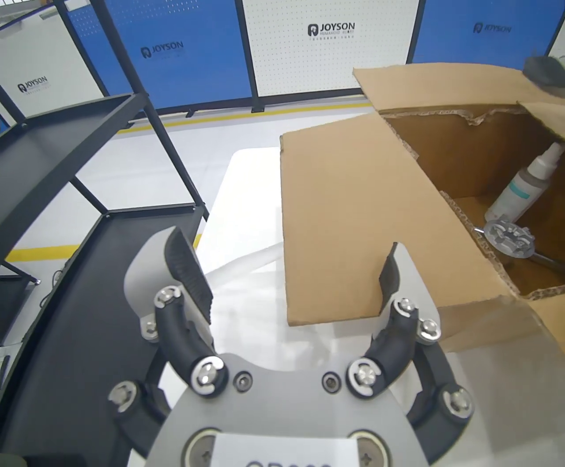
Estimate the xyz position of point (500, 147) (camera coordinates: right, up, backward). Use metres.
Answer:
(0.321, 0.130, -0.292)

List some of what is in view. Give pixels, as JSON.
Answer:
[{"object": "spray bottle", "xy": [524, 183]}]

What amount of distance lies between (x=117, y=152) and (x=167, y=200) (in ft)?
3.463

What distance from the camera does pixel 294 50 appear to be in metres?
1.824

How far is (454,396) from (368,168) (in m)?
0.162

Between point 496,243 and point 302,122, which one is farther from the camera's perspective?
point 302,122

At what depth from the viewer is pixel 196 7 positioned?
1.576 m

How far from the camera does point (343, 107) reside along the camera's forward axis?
205.1 centimetres

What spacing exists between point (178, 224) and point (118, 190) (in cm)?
123.8

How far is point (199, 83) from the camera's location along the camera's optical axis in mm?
2025

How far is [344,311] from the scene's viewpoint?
114 mm

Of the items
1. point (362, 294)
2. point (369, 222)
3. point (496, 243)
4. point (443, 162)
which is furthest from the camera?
point (443, 162)

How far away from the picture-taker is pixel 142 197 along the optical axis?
1.430 meters

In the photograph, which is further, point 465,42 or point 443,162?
point 465,42

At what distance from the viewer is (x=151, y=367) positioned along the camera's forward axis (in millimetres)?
73

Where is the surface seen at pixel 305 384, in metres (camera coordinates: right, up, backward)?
(0.005, -0.043, -0.058)

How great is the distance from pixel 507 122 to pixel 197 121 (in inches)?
97.88

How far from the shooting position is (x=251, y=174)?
46.0 centimetres
